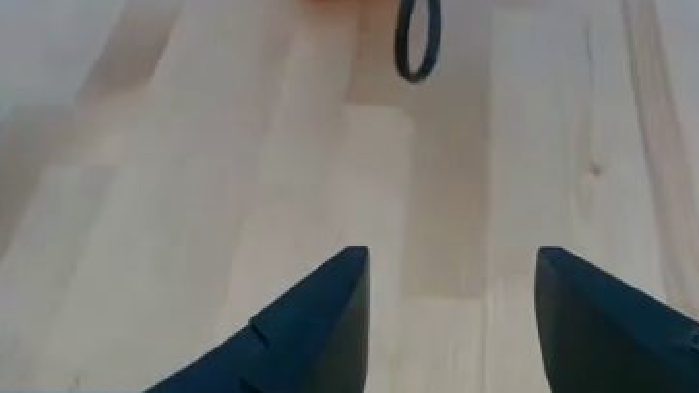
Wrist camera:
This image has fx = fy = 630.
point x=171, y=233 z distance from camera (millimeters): 379
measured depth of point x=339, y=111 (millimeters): 412
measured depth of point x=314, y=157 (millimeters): 396
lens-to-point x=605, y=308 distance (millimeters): 78
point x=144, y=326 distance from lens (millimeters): 349
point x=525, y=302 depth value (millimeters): 329
